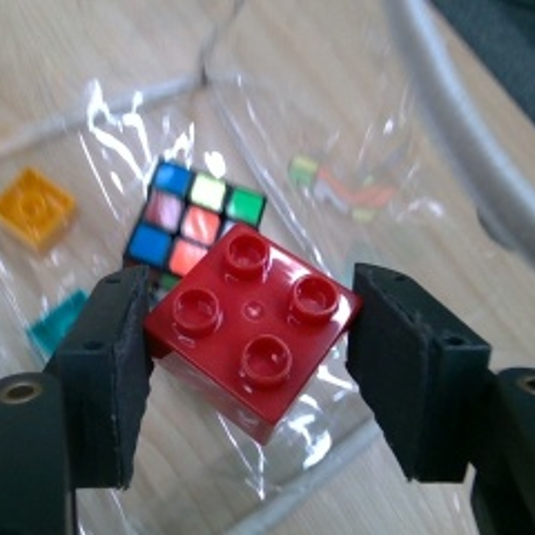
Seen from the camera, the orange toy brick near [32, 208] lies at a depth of 10 in.
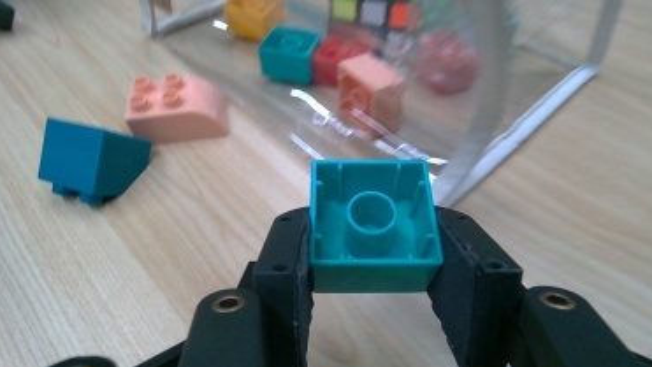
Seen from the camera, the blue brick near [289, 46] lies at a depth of 9 in.
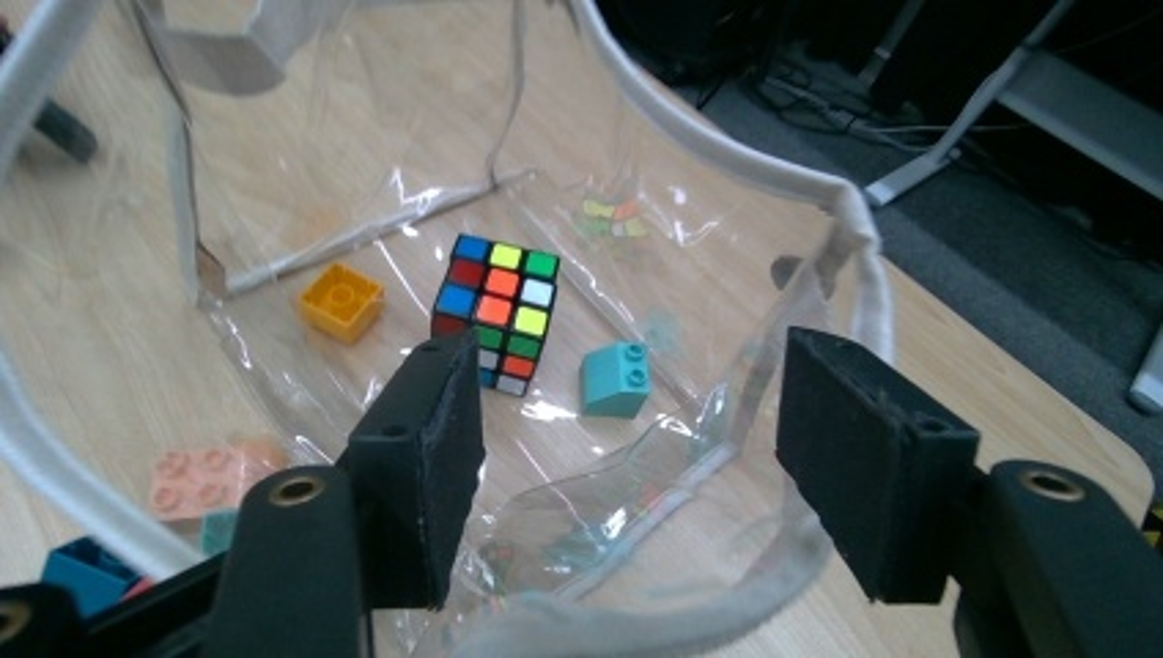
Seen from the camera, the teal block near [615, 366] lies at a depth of 13 in.
